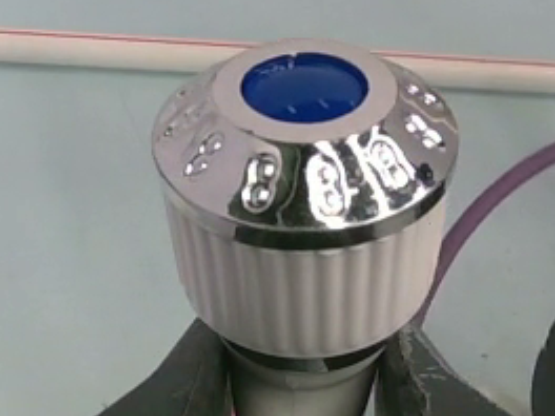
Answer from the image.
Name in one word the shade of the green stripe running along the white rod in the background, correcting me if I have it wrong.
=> Red
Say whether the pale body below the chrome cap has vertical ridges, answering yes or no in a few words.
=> Yes, it does
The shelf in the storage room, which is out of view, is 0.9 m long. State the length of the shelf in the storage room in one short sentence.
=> The shelf in the storage room is 0.9 m long.
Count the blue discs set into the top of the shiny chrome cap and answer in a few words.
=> One blue disc
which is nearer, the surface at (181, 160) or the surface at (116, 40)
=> The surface at (181, 160) is in front.
